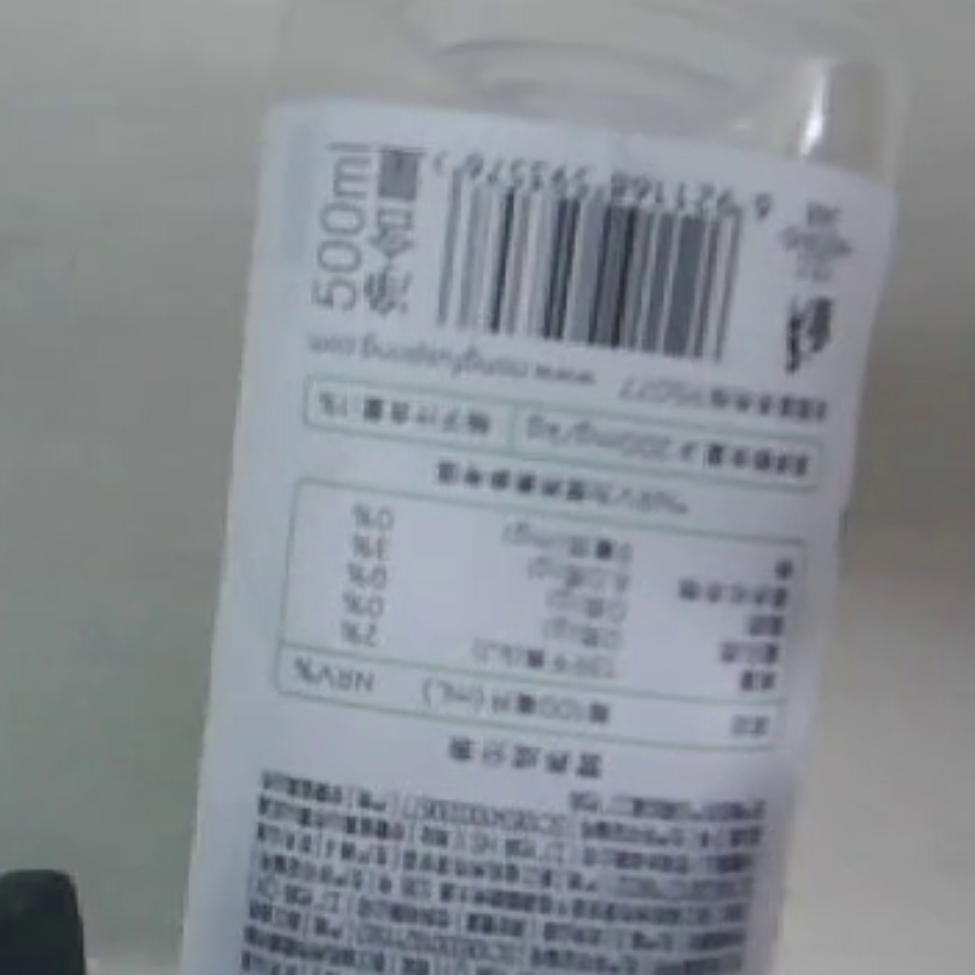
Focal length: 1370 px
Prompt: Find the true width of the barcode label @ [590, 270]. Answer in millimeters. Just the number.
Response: 13

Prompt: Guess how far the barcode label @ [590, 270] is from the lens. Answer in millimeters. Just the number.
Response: 117

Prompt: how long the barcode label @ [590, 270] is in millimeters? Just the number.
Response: 25

